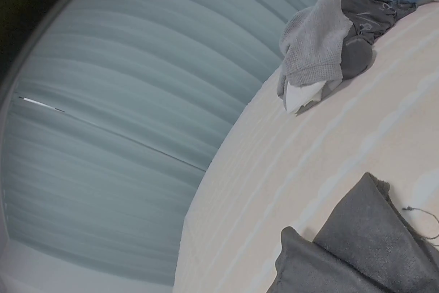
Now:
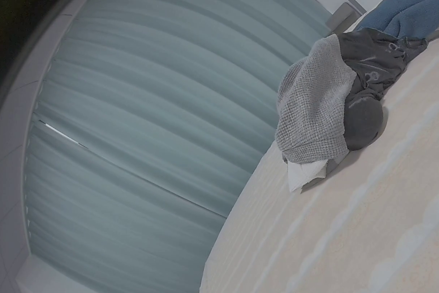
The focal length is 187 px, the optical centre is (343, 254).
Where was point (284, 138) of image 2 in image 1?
[291, 64]
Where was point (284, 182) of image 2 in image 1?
[278, 112]
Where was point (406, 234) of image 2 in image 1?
[386, 116]
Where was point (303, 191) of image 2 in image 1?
[299, 113]
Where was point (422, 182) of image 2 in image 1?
[399, 89]
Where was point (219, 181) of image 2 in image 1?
[199, 134]
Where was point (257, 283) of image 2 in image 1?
[253, 194]
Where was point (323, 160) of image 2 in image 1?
[322, 82]
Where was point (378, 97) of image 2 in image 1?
[369, 43]
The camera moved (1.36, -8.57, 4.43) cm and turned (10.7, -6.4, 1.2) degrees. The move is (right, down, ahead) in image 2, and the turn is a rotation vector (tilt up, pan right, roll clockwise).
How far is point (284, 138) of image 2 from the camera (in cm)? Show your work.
Same point in image 1: (291, 64)
Lens distortion: too large to triangulate
Depth ≈ 18.4 cm
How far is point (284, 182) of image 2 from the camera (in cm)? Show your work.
Same point in image 1: (278, 112)
Lens distortion: too large to triangulate
Depth ≈ 36.5 cm
